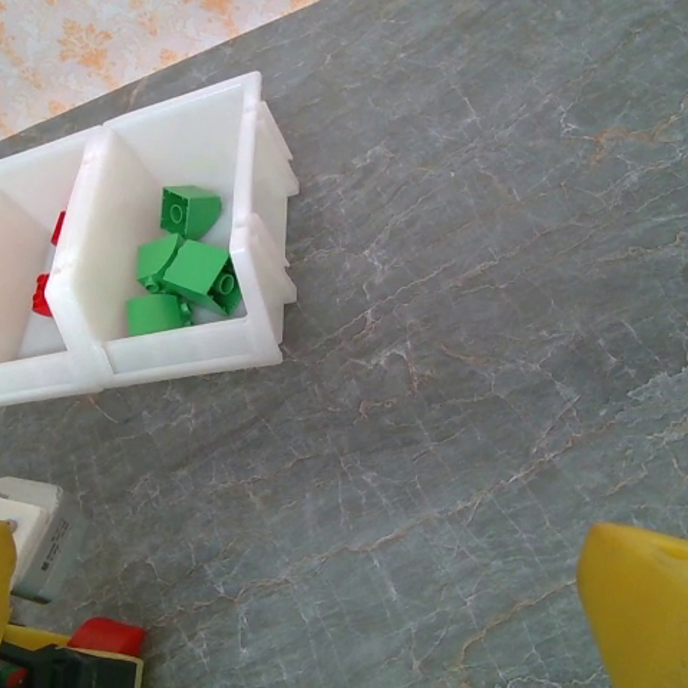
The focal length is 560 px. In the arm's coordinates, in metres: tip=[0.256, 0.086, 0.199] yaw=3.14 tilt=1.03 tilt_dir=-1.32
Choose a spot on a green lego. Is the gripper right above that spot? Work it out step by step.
Green lego: pixel (191, 211)
Spot straight below the gripper: (467, 618)
Error right in the picture: about -0.146 m
Error up in the picture: about 0.261 m
Picture right, in the arm's axes = (cos(yaw), sin(yaw)) = (cos(3.14), sin(3.14)) = (-1.000, 0.002)
Picture up, in the arm's axes = (-sin(yaw), cos(yaw)) = (-0.002, -1.000)
Move = error right * picture right + error up * picture up = -0.146 * (-1.000, 0.002) + 0.261 * (-0.002, -1.000) = (0.145, -0.261) m
New position = tip + move = (0.256, 0.086) + (0.145, -0.261) = (0.401, -0.175) m
Length of the move = sqrt(0.145^2 + (-0.261)^2) = 0.299 m
Lined up (within 0.02 m)? 0.299 >= 0.02, so no
